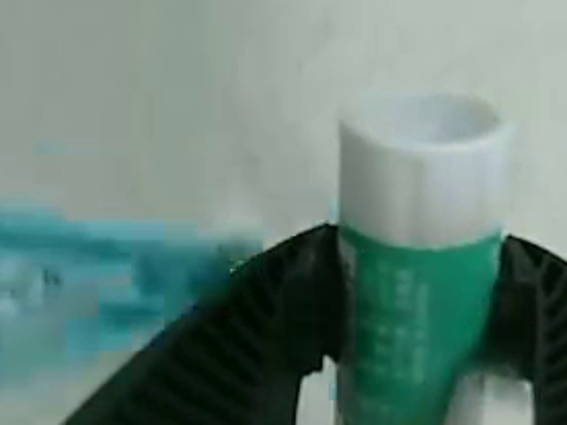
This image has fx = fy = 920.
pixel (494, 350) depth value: 0.127m
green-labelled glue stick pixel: (422, 175)
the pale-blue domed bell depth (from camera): not in this picture
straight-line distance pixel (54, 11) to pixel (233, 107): 0.077m
